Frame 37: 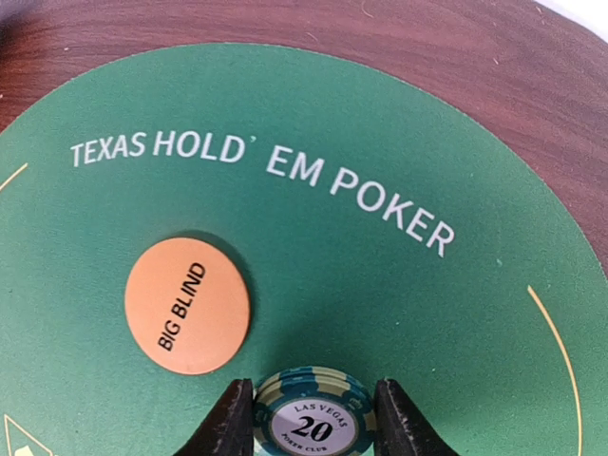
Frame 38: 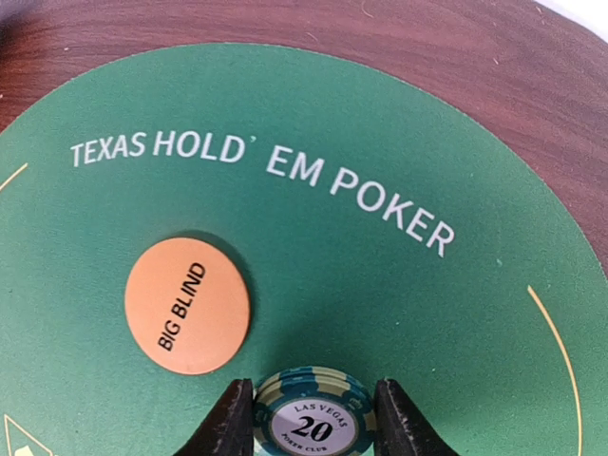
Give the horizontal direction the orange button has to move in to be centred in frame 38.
right
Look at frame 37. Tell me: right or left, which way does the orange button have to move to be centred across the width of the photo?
right
